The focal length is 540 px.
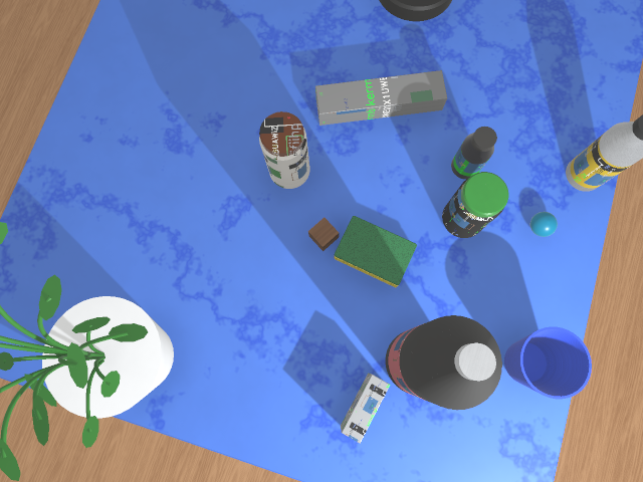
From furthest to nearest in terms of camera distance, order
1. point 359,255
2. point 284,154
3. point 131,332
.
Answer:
1. point 359,255
2. point 284,154
3. point 131,332

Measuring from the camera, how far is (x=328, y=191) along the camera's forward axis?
79.8cm

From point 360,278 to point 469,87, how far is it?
13.42 inches

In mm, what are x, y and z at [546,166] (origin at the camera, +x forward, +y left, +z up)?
(801, -332, 111)

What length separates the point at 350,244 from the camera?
0.751 metres

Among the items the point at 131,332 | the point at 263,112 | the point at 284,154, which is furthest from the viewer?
the point at 263,112

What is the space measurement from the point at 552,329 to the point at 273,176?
41.2 cm

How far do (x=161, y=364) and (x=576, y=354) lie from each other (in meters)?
0.501

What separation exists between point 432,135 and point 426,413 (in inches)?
15.78

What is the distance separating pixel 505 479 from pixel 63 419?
4.216 ft

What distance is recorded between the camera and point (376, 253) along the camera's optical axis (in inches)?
29.43

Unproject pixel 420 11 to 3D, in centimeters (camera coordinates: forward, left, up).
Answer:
(82.8, -15.1, 35.0)

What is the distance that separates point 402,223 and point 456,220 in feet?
0.296

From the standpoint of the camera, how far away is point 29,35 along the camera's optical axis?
1799mm

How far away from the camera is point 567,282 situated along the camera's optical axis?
2.503 feet

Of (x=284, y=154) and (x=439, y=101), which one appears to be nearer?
(x=284, y=154)

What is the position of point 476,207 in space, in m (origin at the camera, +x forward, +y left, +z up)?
(0.661, -0.189, 0.041)

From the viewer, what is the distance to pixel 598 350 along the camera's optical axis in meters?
1.548

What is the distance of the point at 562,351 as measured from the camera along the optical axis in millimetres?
693

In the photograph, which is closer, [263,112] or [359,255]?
[359,255]

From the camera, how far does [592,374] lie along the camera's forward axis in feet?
5.035

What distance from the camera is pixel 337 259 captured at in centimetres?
76.6
